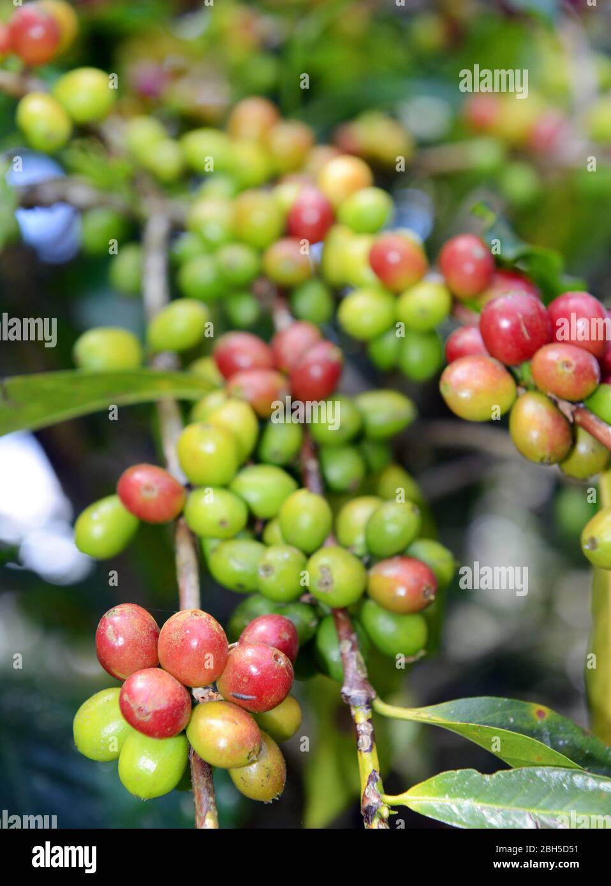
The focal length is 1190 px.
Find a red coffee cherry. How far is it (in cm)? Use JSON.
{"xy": [256, 677], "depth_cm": 22.3}
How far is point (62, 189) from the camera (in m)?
0.356
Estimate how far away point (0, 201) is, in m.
0.328
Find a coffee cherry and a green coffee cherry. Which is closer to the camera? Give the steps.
Coffee cherry: pixel (100, 726), depth ≈ 23.0 cm
Green coffee cherry: pixel (104, 528), depth ≈ 27.7 cm
Comparison: 23.0 < 27.7
Answer: coffee cherry
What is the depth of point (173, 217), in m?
0.371
